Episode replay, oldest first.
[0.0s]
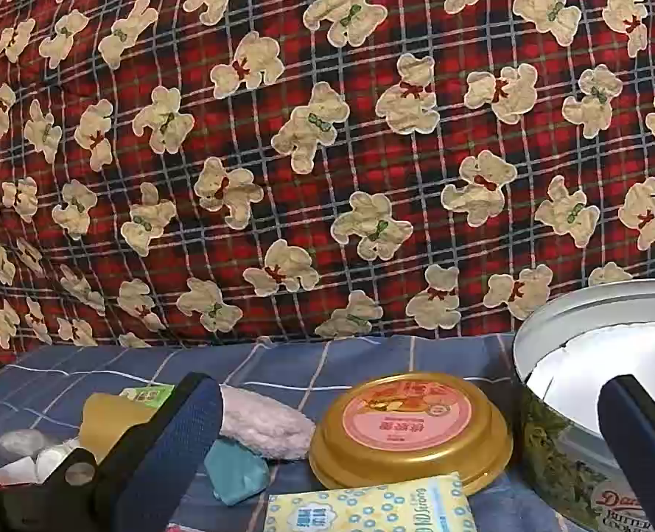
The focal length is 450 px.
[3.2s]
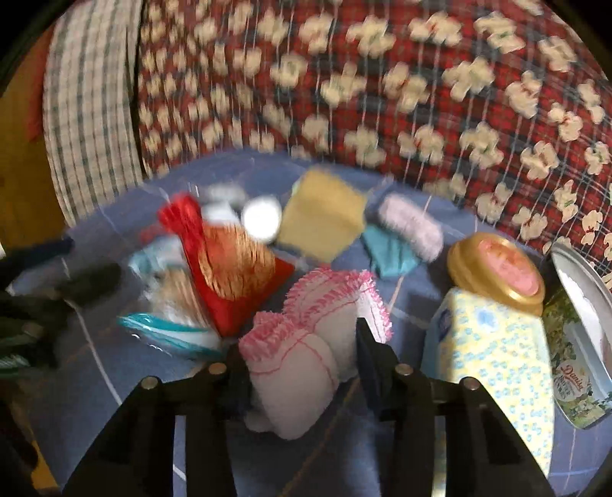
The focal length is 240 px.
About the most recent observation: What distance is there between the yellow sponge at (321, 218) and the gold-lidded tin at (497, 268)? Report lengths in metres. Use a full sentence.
The distance separating the yellow sponge at (321, 218) and the gold-lidded tin at (497, 268) is roughly 0.159 metres.
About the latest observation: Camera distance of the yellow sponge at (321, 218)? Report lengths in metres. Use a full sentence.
From the lens, the yellow sponge at (321, 218) is about 0.177 metres away.
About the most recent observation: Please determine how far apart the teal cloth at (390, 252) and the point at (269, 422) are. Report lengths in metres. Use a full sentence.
The vector from the teal cloth at (390, 252) to the point at (269, 422) has a length of 0.177 metres.
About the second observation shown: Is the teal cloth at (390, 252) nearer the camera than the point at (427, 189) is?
Yes
